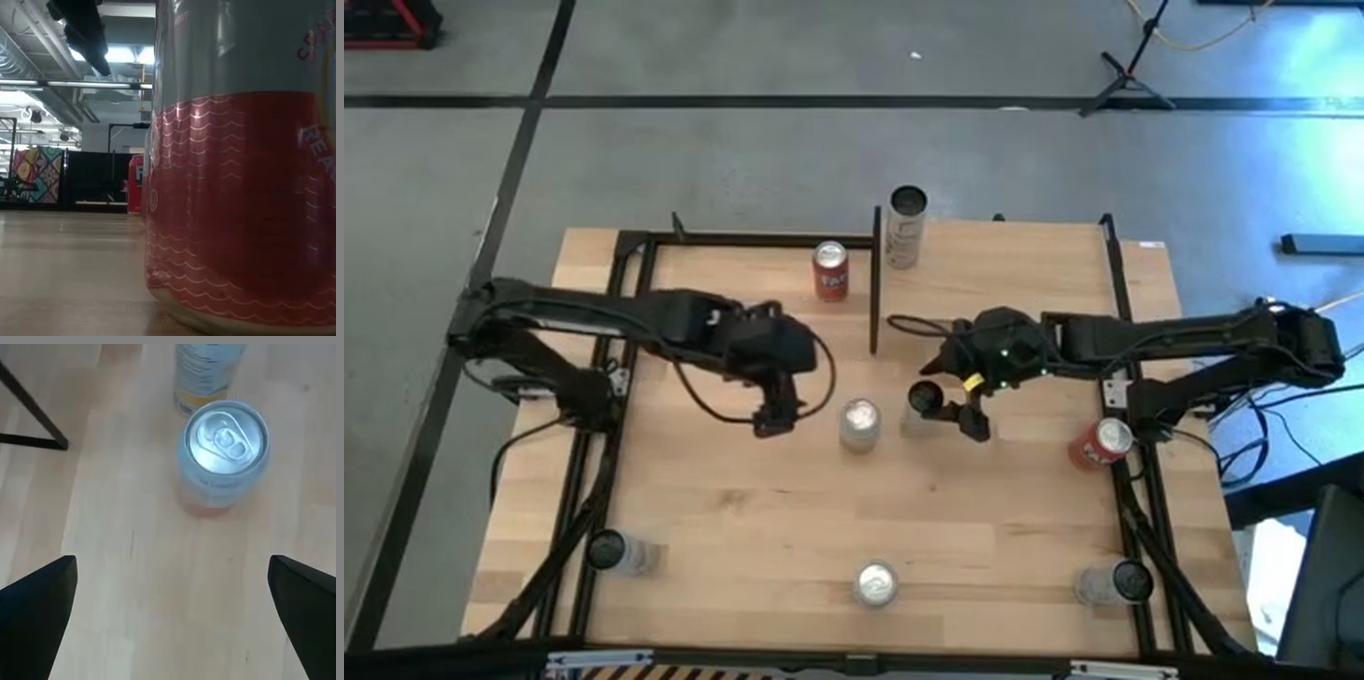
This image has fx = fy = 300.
fingertips to the silver can at pixel x=223, y=445, forward component along the approach axis only in m?
=> 0.105 m
In the wrist camera's image, what's the vertical gap between the silver can at pixel x=223, y=445 and the gripper's pointing direction in m?
=> 0.031 m up
If the gripper were to line up with the silver can at pixel x=223, y=445, would it shift left or right?
=> right
